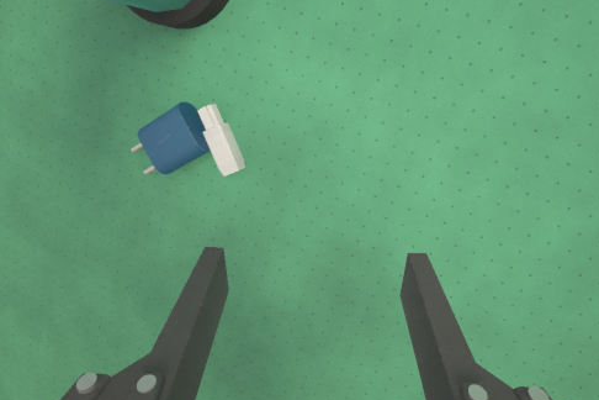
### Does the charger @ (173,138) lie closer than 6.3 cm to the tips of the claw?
No.

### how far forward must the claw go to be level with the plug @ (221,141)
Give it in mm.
118 mm.

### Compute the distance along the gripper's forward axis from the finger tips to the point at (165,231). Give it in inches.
5.0 in more.

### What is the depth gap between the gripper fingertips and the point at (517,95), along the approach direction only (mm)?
That'd be 92 mm.

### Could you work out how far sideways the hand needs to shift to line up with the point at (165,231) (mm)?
Close to 125 mm to the left.

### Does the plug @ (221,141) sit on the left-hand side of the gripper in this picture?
Yes.

